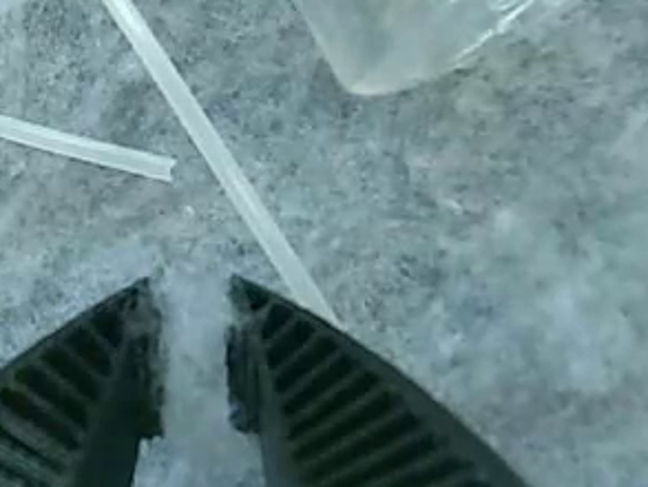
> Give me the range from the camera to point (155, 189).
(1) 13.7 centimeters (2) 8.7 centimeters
(1)
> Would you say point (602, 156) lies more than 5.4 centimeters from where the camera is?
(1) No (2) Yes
(2)
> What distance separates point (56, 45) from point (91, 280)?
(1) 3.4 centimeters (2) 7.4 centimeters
(1)
